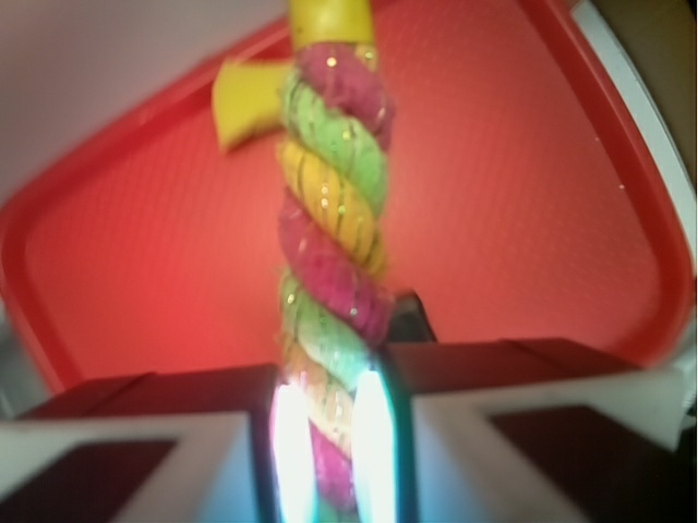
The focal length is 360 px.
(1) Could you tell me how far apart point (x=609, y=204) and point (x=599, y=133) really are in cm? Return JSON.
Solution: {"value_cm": 4.5}
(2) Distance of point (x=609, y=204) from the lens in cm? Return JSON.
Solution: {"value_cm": 21.7}
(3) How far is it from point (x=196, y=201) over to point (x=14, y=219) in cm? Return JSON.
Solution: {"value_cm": 12.6}
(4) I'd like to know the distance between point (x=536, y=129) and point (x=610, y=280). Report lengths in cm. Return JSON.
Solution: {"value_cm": 10.8}
